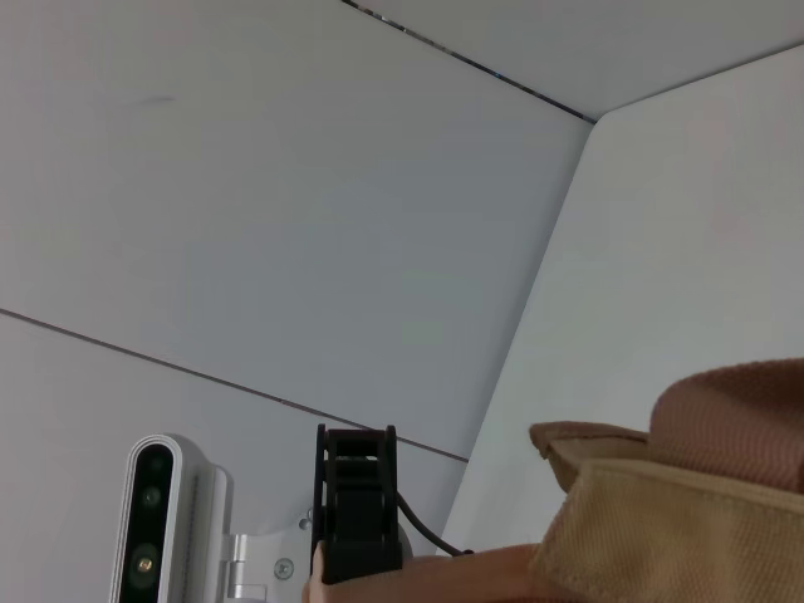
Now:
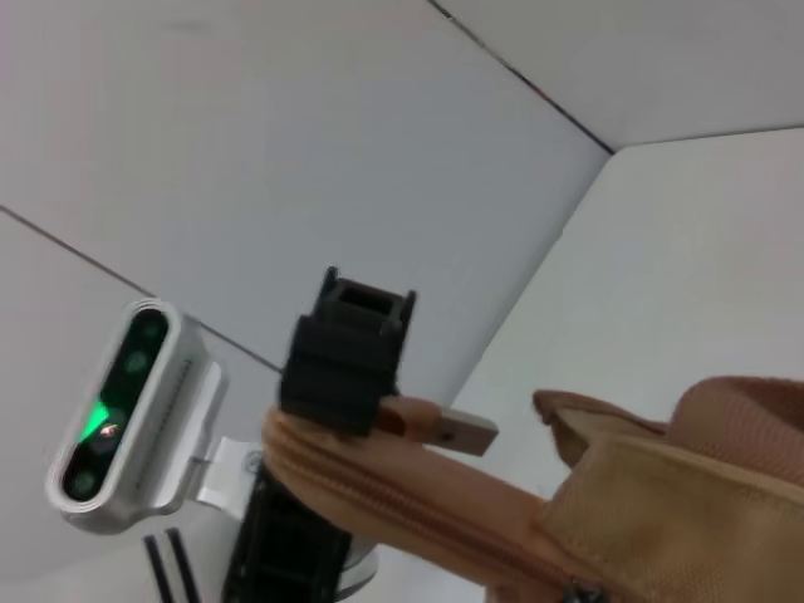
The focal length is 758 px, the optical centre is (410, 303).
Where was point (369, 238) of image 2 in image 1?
[372, 261]
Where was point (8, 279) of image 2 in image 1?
[34, 380]
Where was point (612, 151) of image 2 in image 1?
[593, 121]
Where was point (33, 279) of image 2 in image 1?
[58, 375]
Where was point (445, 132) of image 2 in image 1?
[423, 141]
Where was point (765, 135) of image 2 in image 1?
[737, 73]
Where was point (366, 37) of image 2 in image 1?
[325, 68]
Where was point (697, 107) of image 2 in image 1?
[664, 61]
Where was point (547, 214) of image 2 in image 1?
[542, 198]
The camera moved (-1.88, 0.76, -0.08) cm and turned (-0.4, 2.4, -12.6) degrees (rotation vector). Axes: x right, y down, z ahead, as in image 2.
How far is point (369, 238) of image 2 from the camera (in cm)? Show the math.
Match in image 1: (372, 261)
Lens distortion: small
With the camera's turn undone = (372, 261) rotated by (0.4, -2.4, 12.6) degrees = (351, 245)
Disparity in x = 351 − 369 = -18 px
Pixels from centre = 351 − 410 = -59 px
Depth = (focal length × move right − pixels from centre × move ahead) ÷ disparity = (758 × (-1.88) − (-59) × (-0.08)) ÷ (-18) = (-1425.04 − 4.72) ÷ (-18) = -1429.76 ÷ (-18) = 79.4 cm
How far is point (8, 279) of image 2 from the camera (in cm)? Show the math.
Match in image 1: (34, 380)
Lens distortion: small
With the camera's turn undone = (34, 380) rotated by (0.4, -2.4, 12.6) degrees = (-13, 287)
Disparity in x = -13 − 8 = -21 px
Pixels from centre = -13 − 410 = -423 px
Depth = (focal length × move right − pixels from centre × move ahead) ÷ disparity = (758 × (-1.88) − (-423) × (-0.08)) ÷ (-21) = (-1425.04 − 33.84) ÷ (-21) = -1458.88 ÷ (-21) = 69.5 cm
